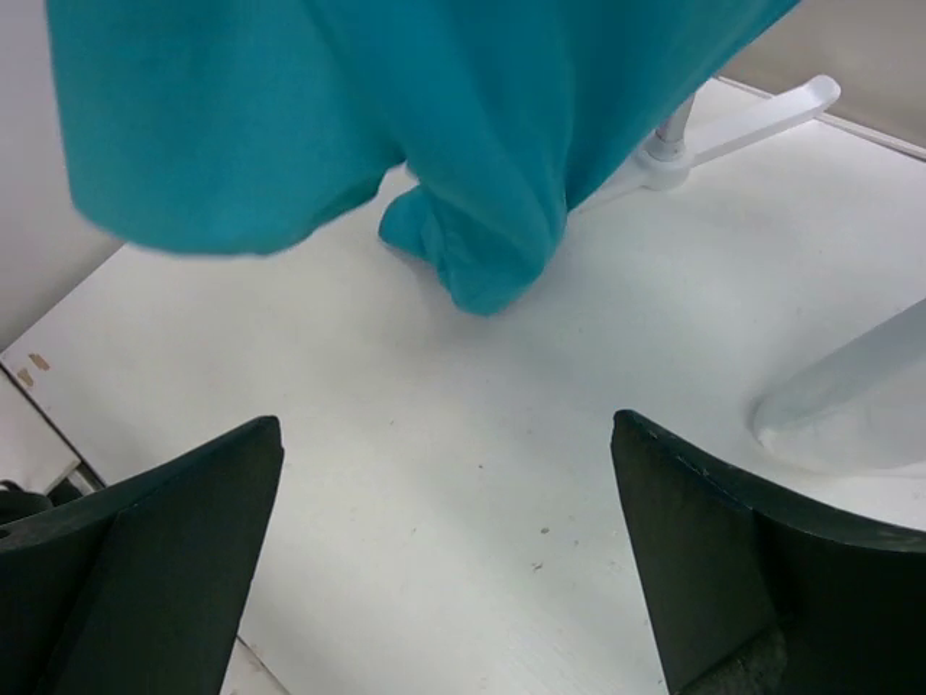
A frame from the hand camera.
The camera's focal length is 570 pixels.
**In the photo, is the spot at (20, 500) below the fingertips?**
Yes.

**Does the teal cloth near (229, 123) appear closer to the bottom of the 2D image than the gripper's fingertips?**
No.

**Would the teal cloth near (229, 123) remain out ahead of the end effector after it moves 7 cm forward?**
yes

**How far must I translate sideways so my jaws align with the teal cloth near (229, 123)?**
3.0 in left, roughly.

